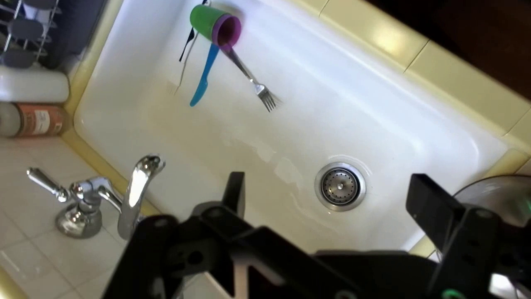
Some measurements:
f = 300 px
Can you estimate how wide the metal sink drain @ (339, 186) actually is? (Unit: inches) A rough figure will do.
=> ~4 inches
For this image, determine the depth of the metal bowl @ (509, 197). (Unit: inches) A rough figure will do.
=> ~14 inches
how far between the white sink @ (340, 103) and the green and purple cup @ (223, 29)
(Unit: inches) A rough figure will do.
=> ~12 inches
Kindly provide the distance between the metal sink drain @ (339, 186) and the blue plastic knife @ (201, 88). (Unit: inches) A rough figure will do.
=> ~16 inches
